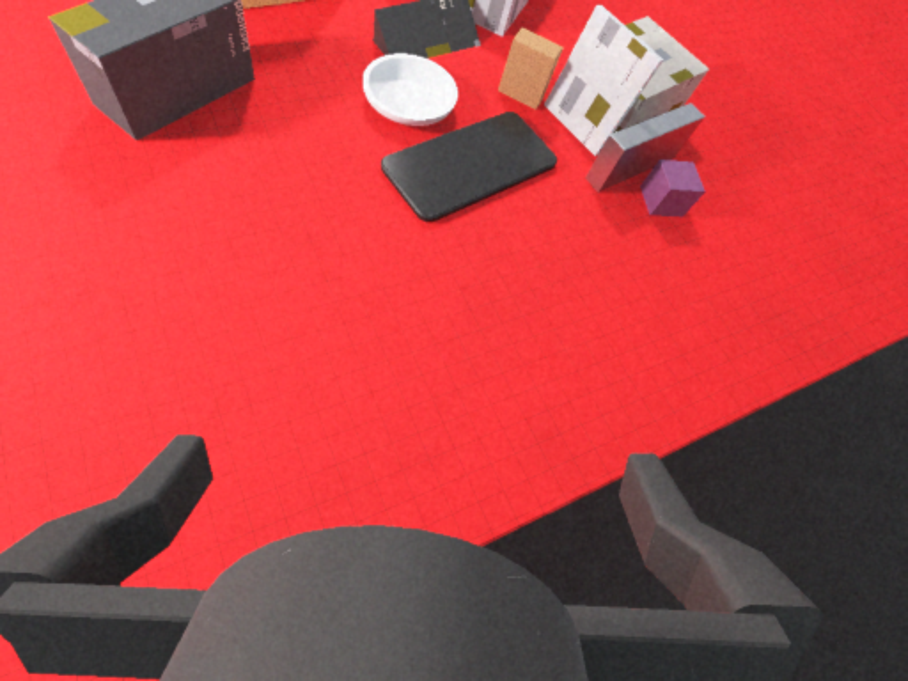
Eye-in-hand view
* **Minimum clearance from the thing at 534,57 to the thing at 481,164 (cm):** 2.6
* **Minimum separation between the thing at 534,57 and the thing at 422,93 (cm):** 5.3
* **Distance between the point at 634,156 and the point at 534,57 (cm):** 13.2
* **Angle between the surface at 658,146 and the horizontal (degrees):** 89
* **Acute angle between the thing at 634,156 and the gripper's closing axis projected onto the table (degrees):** 36
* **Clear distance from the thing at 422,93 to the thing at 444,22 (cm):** 1.2
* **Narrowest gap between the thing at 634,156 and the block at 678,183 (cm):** 1.2
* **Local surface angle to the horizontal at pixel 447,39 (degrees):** 38
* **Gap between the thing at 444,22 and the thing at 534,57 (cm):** 5.4
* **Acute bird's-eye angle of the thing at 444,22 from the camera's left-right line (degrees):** 33
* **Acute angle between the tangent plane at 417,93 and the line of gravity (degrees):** 89
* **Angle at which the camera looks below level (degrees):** 61
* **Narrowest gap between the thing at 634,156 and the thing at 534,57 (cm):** 9.3
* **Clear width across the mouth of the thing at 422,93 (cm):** 7.9
